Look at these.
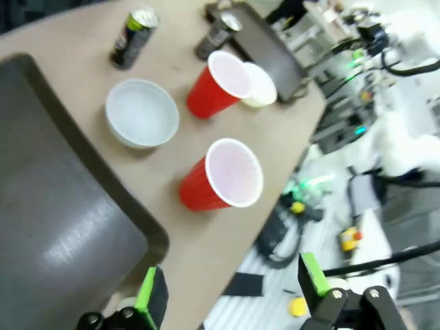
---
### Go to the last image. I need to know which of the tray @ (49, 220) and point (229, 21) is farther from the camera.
Point (229, 21)

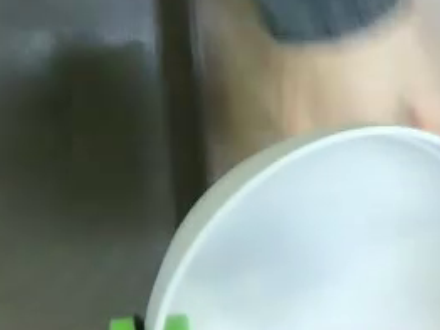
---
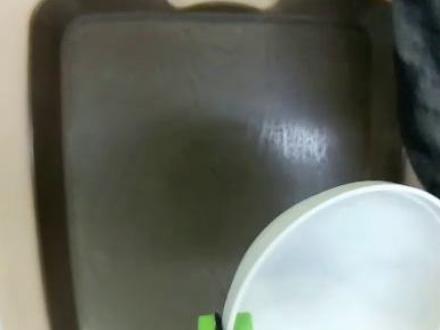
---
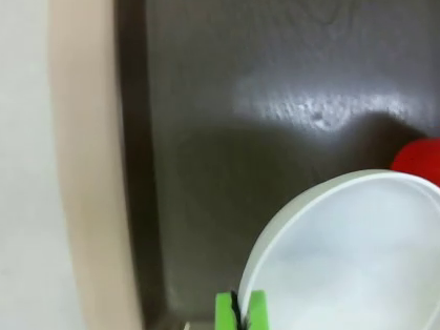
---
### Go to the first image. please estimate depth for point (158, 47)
0.471 metres

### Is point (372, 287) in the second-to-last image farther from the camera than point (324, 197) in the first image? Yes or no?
No

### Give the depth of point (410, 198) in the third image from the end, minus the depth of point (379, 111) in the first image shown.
-1.886 metres

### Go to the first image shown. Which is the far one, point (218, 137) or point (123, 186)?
Point (218, 137)

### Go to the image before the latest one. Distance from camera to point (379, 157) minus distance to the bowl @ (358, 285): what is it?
0.168 metres

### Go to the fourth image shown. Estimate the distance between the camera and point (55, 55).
0.272 metres

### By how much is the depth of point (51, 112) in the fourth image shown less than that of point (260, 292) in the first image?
0.297 metres

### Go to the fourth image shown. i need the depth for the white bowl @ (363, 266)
0.154 metres

